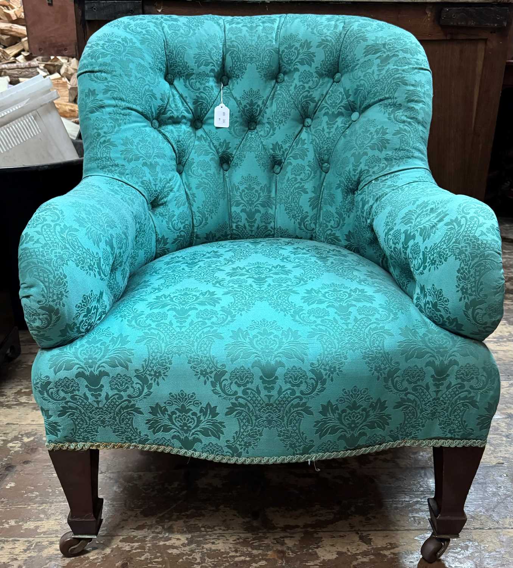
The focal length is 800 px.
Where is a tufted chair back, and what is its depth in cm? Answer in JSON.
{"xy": [274, 130], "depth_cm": 144.1}
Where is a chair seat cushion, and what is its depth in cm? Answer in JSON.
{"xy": [264, 361], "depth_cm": 105.0}
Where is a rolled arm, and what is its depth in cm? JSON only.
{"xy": [81, 257], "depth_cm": 108.9}
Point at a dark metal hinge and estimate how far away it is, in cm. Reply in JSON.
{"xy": [475, 17], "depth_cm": 188.5}
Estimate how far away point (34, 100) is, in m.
1.68
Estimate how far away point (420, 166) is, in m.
1.34
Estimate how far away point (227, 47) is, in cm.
142.5
